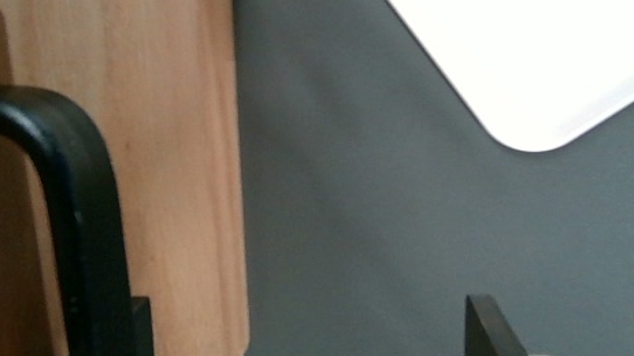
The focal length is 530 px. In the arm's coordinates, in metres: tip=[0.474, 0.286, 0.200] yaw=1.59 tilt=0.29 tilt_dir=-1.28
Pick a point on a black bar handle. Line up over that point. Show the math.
Black bar handle: pixel (78, 207)
Where the gripper would land: (413, 136)
Offset right in the image ≈ -0.026 m
Offset up in the image ≈ 0.049 m (as if seen from straight overhead; perspective puts the point's pixel below the landing spot)
Image right, in the arm's axes = (cos(yaw), sin(yaw)) = (cos(1.59), sin(1.59)) = (-0.019, 1.000)
Image up, in the arm's axes = (-sin(yaw), cos(yaw)) = (-1.000, -0.019)
Move = offset right · image right + offset up · image up = -0.026 · (-0.019, 1.000) + 0.049 · (-1.000, -0.019) = (-0.049, -0.027) m
New position = tip + move = (0.474, 0.286) + (-0.049, -0.027) = (0.425, 0.259) m
Length of the move = √((-0.049)² + (-0.027)²) = 0.056 m
Lined up before moving (within 0.02 m)? 0.056 ≥ 0.02, so no
